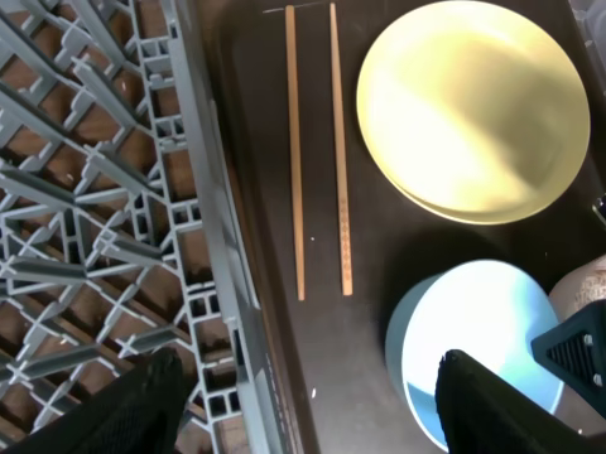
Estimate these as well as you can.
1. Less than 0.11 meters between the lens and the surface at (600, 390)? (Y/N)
N
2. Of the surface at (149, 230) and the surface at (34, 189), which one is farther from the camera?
the surface at (149, 230)
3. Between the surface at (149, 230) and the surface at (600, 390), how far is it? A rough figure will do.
approximately 0.28 meters
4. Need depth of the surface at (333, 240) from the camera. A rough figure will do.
approximately 0.31 meters
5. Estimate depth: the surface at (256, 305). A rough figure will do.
approximately 0.29 meters
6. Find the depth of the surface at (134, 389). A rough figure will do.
approximately 0.08 meters
